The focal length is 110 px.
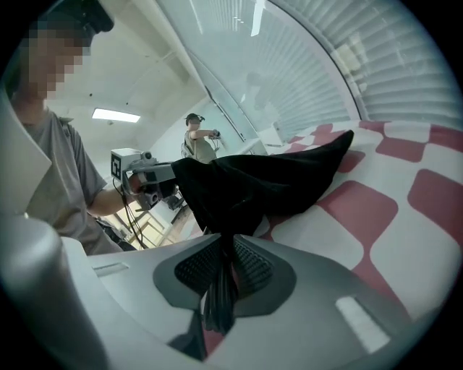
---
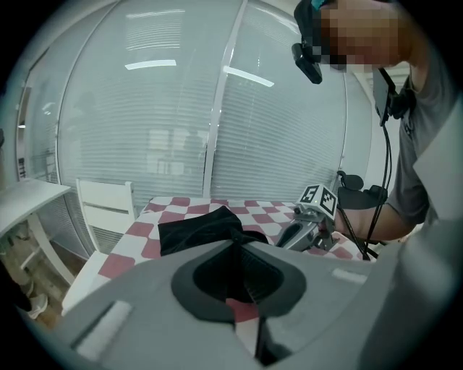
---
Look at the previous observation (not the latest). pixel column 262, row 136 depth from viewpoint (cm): 73.8
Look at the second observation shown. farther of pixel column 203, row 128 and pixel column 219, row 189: pixel column 219, row 189
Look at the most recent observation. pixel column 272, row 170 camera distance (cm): 59.0
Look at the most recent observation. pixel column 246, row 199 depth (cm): 60.2
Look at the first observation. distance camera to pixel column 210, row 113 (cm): 268.5
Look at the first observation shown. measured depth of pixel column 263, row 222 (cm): 16.4
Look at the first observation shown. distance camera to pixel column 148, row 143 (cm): 297.6
